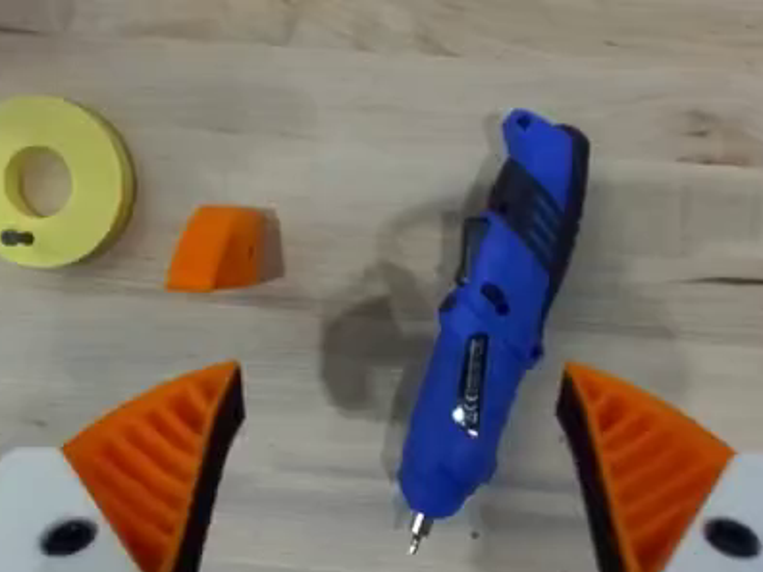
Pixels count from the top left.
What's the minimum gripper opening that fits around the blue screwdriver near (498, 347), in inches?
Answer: 2.1 inches
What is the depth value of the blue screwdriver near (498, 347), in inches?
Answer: 13.4 inches
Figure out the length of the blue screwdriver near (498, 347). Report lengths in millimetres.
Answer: 226 millimetres
